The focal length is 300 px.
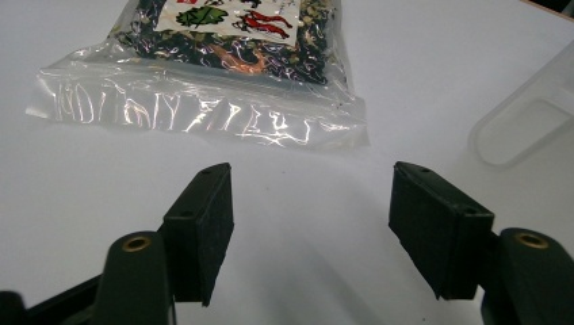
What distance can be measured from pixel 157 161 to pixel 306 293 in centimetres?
10.1

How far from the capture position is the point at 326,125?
0.595 ft

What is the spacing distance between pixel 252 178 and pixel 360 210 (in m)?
0.058

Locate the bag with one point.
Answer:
(224,41)

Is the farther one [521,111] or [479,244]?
[521,111]

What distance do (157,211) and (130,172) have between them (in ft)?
0.095

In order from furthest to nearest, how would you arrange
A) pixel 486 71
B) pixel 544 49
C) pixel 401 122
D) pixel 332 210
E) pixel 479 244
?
pixel 544 49 → pixel 486 71 → pixel 401 122 → pixel 332 210 → pixel 479 244

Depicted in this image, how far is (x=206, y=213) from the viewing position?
71 mm

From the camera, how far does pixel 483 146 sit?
18.2 cm

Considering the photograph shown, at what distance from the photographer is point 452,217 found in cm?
6.9

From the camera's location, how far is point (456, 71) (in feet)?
0.755

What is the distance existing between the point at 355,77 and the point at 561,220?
145 mm

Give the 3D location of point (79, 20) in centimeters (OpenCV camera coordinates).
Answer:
(-16.2, -11.1, 22.9)

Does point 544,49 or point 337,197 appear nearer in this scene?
point 337,197

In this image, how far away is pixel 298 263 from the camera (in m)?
0.130

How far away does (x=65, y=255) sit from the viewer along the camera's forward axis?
0.407 ft

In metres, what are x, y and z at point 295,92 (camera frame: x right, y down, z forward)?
(0.006, -0.044, 0.185)

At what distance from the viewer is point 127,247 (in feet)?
0.211
